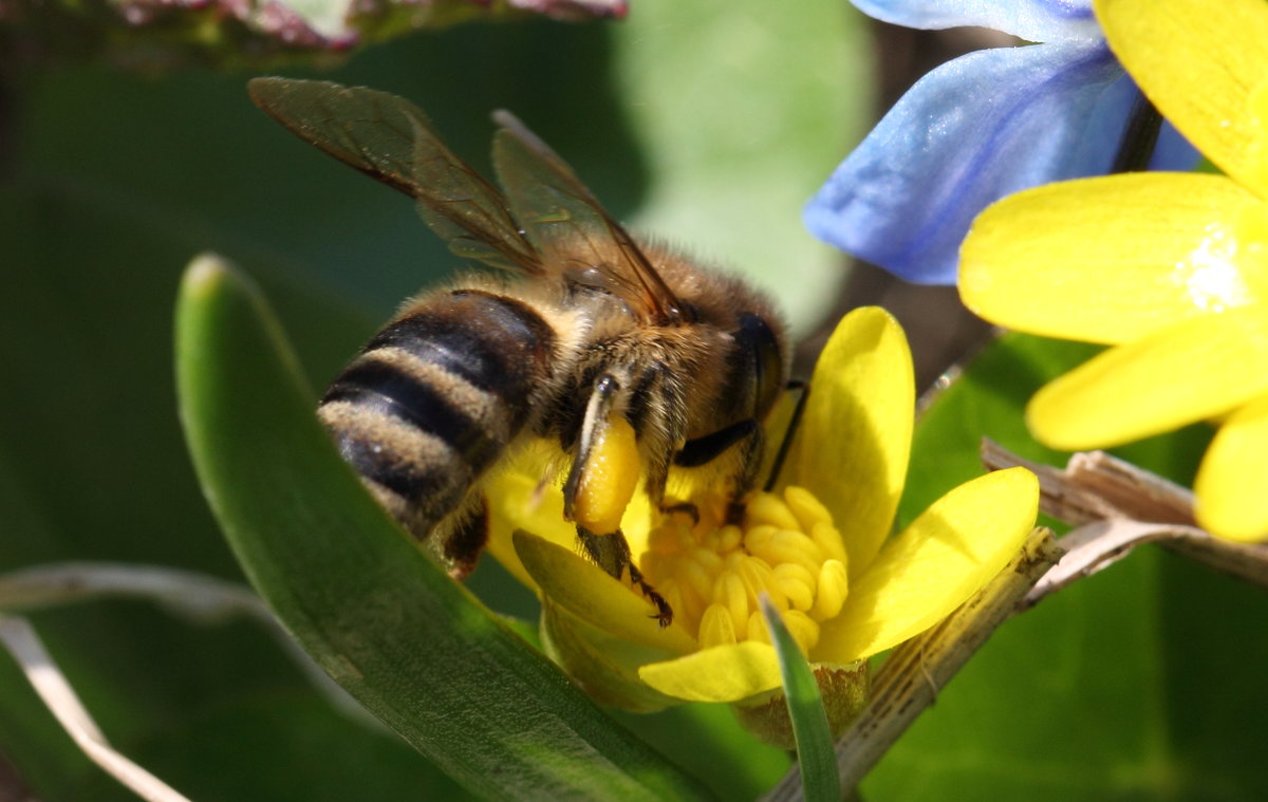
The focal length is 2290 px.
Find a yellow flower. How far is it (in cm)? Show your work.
Location: (775, 553)
Endpoints: (546, 636), (1026, 472)
Size in the image = sqrt((1026 - 546)**2 + (636 - 472)**2) = 507 px
True size ~ 1.2 cm
Distance = focal length * true size / size in the image = 2290 * 1.2 / 507 = 5.4 cm
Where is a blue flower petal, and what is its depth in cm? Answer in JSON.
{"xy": [970, 152], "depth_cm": 6.0}
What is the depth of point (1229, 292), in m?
0.05
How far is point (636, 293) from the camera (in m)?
0.06
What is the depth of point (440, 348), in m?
0.06
